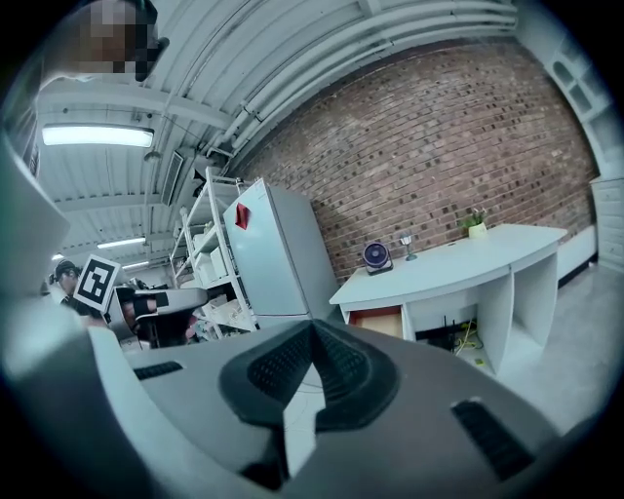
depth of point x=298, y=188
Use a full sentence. Judging by eye, point x=298, y=188 is 138.1 centimeters from the camera.
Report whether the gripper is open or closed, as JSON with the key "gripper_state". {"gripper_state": "closed"}
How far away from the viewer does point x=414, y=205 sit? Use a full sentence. Relative to the camera, point x=414, y=205 sits at a depth of 90.2 centimeters.
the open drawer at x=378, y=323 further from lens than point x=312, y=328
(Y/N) Y
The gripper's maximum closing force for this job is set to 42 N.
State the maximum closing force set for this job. 42 N
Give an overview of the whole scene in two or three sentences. The wide-angle view shows an indoor space with a brick wall, exposed ceiling pipes and strip lights. A white desk against the wall holds a small fan, a goblet-like object and a potted plant, with a pale fridge and white shelving to its left. The dark gripper tips are in the foreground, and a square black-and-white marker is visible at the left.
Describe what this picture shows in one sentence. A fisheye view from a gripper shows a room with a brick wall, a white desk, a pale fridge and metal shelving.
